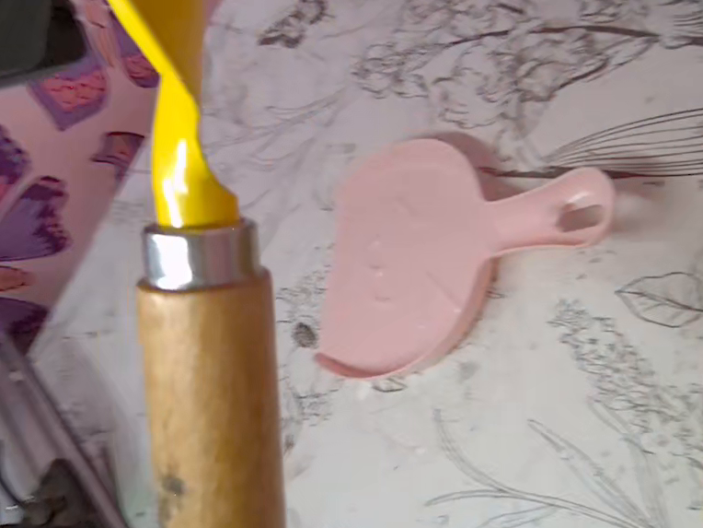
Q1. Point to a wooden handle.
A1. (213, 453)

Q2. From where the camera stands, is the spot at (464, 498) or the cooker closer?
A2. no cooker in this image

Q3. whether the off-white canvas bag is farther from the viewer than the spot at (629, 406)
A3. not in this picture

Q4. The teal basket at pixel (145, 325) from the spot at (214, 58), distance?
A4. no teal basket visible

